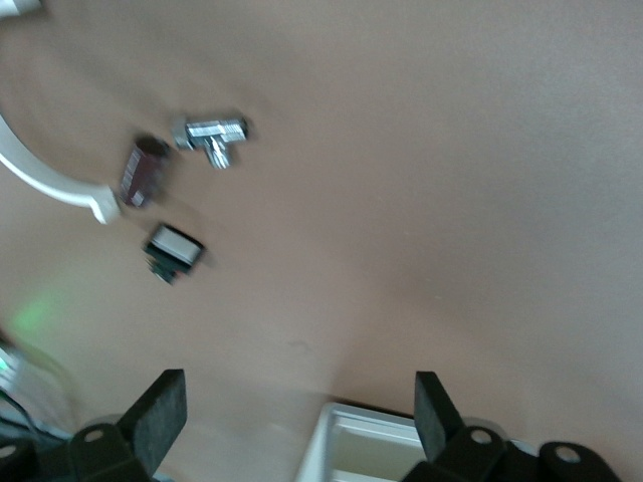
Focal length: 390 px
Taking the metal fitting at (211, 136) as the closer one, how much farther is pixel (200, 370) in centimeters? A rough figure will do. Say it as you would aloud.
=> Twenty-two centimetres.
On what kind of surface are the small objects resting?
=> They are resting on a smooth, plain, beige-grey surface.
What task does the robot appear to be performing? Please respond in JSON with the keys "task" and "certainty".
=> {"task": "possibly picking up or sorting small items", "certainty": "low"}
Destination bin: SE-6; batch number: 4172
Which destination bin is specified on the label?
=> Bin SE-6
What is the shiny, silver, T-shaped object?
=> It appears to be a metal pipe fitting with a T shape.
